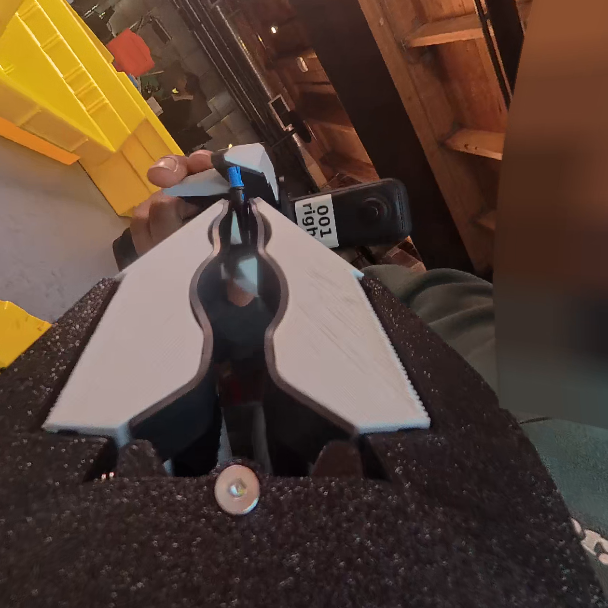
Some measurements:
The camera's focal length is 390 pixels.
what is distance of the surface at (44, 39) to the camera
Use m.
0.361 m.
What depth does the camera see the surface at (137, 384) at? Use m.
0.070 m.
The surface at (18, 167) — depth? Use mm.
273 mm.
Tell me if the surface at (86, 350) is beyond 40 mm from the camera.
Yes.
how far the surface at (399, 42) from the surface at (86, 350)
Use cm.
461.5 cm.
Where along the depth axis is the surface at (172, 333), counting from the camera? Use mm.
79 mm.
